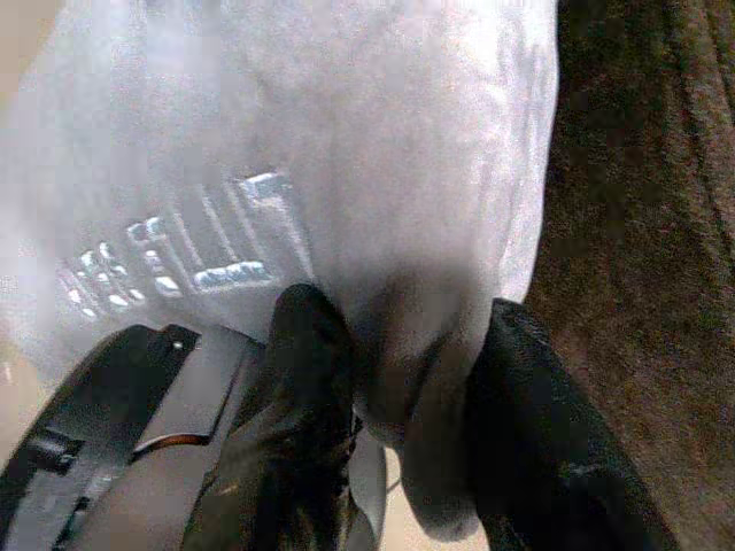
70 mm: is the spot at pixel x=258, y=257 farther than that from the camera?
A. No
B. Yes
B
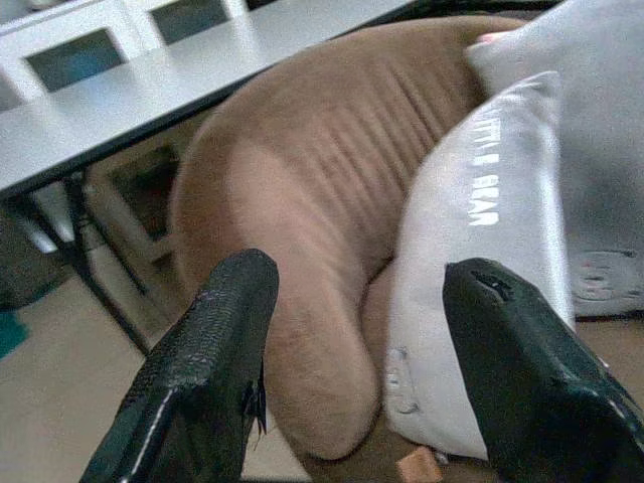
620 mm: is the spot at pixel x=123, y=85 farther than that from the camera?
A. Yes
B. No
A
